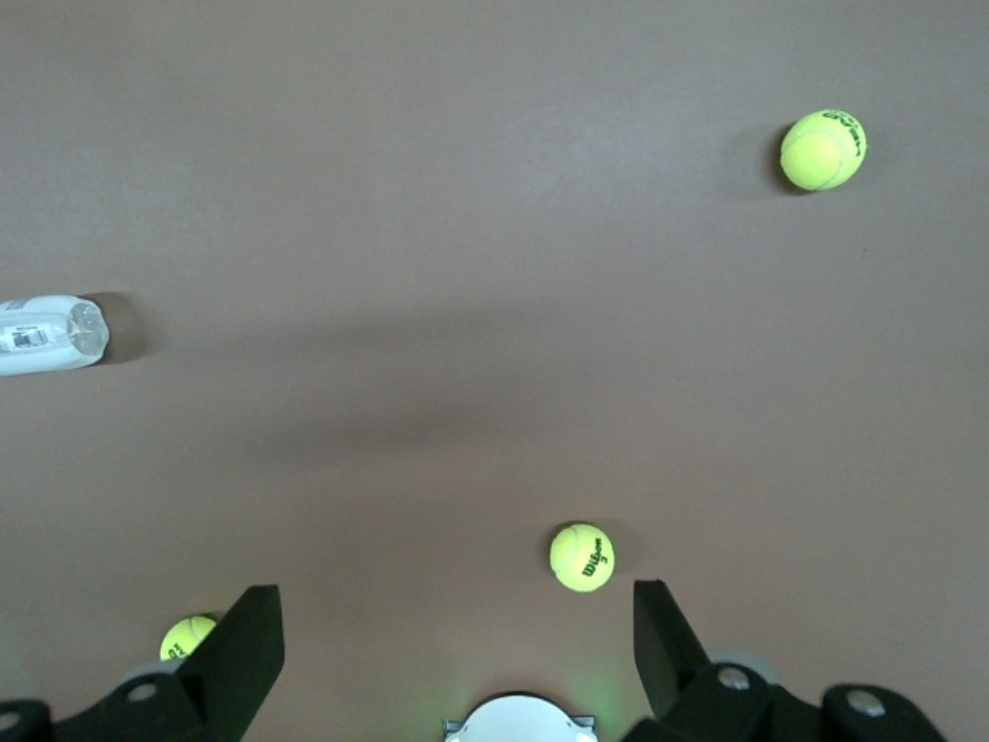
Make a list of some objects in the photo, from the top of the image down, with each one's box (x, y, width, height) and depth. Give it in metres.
- yellow tennis ball: [780, 110, 87, 82]; 0.498 m
- clear plastic bottle: [0, 295, 110, 81]; 0.534 m
- yellow tennis ball: [550, 524, 65, 68]; 0.615 m
- yellow tennis ball: [159, 615, 57, 45]; 0.672 m

